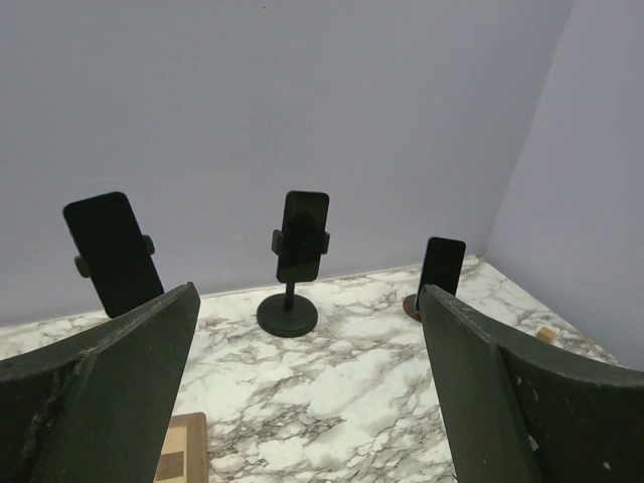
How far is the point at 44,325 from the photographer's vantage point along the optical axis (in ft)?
2.113

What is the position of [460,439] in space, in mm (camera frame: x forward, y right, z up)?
(108, 38, -53)

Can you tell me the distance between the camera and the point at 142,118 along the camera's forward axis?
22.76 inches

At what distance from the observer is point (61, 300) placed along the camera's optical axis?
0.662m

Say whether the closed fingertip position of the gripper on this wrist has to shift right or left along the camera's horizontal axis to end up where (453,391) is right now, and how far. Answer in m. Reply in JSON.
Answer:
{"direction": "right", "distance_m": 0.043}

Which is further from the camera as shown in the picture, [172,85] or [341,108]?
[341,108]

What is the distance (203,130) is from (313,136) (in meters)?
0.189

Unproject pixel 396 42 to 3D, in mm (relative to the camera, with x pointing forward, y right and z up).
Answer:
(675, 125, 351)

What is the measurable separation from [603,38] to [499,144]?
0.840ft

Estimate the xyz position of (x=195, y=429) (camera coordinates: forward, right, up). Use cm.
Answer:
(49.0, -16.2, -22.9)

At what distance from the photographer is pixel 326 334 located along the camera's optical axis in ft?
2.310

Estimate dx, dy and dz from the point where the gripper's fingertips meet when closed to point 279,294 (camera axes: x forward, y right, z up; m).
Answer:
(0.610, -0.081, -0.074)

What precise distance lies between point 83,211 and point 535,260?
908 mm

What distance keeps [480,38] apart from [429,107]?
0.153m

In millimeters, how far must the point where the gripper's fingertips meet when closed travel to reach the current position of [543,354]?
85

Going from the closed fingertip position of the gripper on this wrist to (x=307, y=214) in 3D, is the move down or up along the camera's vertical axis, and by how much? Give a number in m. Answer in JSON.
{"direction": "up", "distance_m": 0.066}

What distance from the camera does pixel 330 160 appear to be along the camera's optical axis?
737mm

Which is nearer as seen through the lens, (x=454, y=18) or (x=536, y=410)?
(x=536, y=410)

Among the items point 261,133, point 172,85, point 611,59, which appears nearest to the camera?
point 172,85

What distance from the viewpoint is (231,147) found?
2.141 ft

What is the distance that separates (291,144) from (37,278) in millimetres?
470

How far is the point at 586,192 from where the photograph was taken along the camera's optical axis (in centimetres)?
79.6

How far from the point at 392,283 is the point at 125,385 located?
2.643 feet

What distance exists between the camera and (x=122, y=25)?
1.690 ft

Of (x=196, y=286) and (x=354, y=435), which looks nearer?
(x=354, y=435)

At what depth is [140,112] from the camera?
57.3 cm

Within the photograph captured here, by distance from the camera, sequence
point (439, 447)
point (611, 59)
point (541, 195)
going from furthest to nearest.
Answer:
point (541, 195) > point (611, 59) > point (439, 447)
